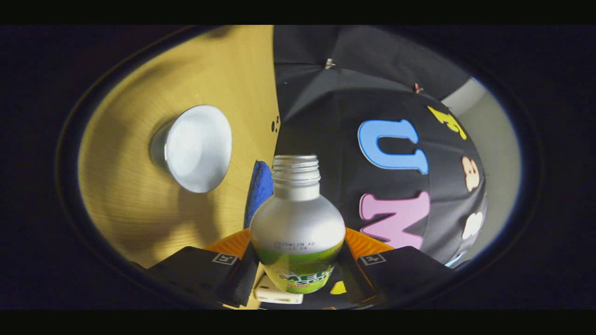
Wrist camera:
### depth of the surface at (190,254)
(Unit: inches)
2.8 inches

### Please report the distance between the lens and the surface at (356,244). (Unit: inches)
3.9 inches

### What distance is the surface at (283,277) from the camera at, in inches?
3.9 inches

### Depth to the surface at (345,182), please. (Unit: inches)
22.9 inches

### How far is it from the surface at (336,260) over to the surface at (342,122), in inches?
27.8 inches

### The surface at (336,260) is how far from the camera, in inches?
4.1 inches

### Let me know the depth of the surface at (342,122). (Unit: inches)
25.8 inches

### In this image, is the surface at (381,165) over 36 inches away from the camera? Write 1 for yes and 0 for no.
0

